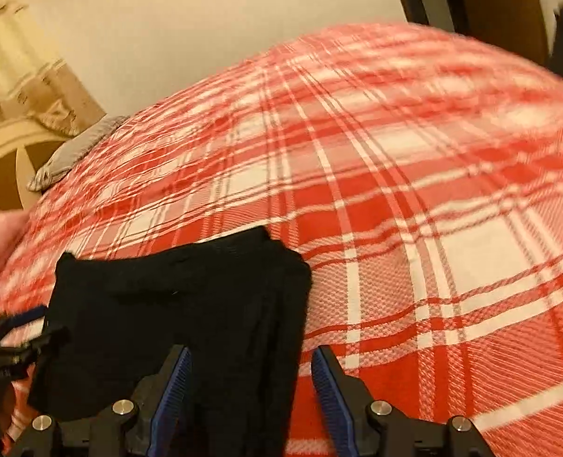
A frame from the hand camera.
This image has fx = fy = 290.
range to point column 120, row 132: 1090 mm.
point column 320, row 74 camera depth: 525 mm.
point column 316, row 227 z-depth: 207 mm.
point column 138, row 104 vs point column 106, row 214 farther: Point column 138, row 104.
